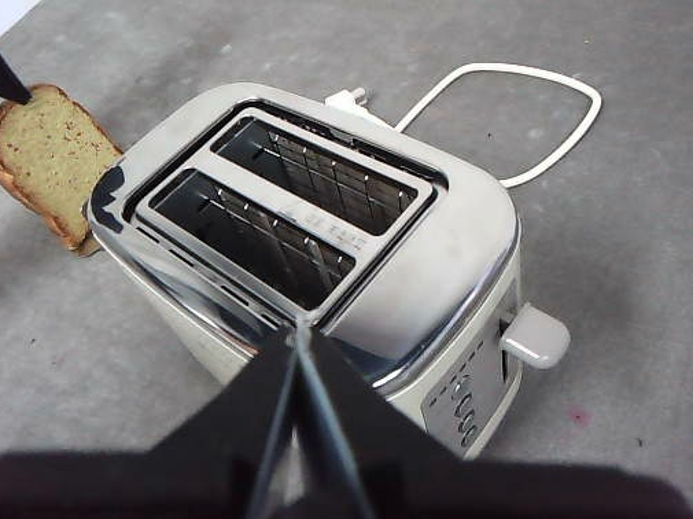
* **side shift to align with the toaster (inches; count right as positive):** 0.1
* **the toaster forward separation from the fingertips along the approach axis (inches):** 7.2
